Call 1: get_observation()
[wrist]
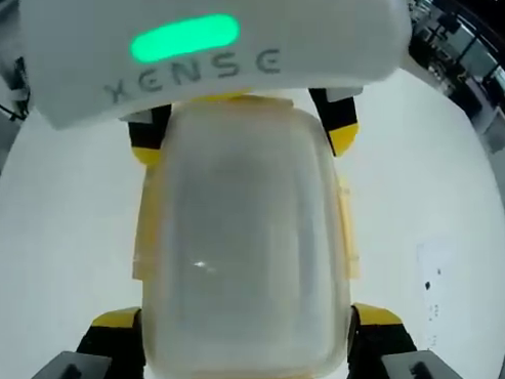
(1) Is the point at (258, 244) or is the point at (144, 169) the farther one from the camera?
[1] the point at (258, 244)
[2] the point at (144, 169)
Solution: 2
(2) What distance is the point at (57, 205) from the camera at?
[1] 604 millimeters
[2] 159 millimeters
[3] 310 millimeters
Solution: 2
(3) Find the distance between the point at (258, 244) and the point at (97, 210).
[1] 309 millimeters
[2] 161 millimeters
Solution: 2
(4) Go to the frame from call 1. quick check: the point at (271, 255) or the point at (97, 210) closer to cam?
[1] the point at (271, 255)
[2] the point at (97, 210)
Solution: 1
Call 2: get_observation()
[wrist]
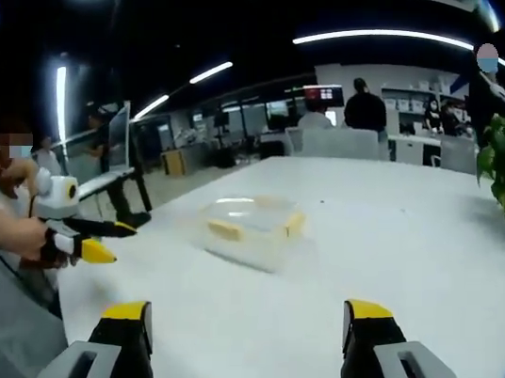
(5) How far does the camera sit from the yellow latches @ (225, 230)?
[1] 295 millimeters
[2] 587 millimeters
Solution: 1
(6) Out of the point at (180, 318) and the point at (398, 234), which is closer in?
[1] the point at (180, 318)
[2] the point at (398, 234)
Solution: 1
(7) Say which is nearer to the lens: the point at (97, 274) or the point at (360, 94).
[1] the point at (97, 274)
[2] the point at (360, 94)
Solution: 1
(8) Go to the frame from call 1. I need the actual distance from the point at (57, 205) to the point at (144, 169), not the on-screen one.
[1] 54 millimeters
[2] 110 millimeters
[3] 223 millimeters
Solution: 2
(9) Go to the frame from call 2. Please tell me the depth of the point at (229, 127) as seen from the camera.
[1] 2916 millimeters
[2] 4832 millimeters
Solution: 2
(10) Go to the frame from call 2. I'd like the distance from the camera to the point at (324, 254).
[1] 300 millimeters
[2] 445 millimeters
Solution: 1
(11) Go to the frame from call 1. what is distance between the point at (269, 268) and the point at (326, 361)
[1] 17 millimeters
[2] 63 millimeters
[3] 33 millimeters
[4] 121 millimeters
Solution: 2
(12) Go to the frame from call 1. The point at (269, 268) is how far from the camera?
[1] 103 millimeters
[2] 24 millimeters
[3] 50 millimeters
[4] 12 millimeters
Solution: 1
